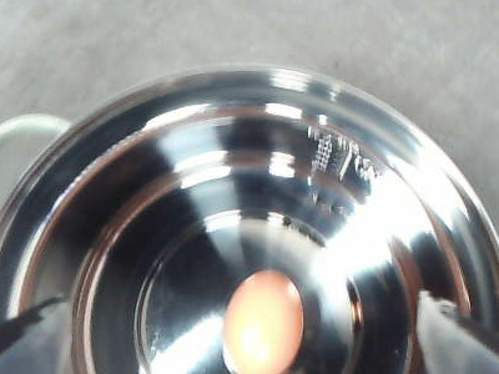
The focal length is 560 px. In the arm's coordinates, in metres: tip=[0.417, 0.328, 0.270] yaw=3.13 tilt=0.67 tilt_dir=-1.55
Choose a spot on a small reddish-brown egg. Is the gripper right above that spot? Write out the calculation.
Small reddish-brown egg: at (263, 327)
Spot straight below the gripper: (258, 348)
Error right in the picture ≈ 0.003 m
Error up in the picture ≈ 0.012 m
Picture right, in the arm's axes = (cos(yaw), sin(yaw)) = (cos(3.13), sin(3.13)) = (-1.000, 0.012)
Picture up, in the arm's axes = (-sin(yaw), cos(yaw)) = (-0.012, -1.000)
Move = error right * picture right + error up * picture up = 0.003 * (-1.000, 0.012) + 0.012 * (-0.012, -1.000) = (-0.003, -0.012) m
Target = tip + move = (0.417, 0.328) + (-0.003, -0.012) = (0.414, 0.316) m
Distance to move = sqrt((-0.003)^2 + (-0.012)^2) = 0.012 m
Lined up (within 0.02 m)? 0.012 < 0.02, so yes
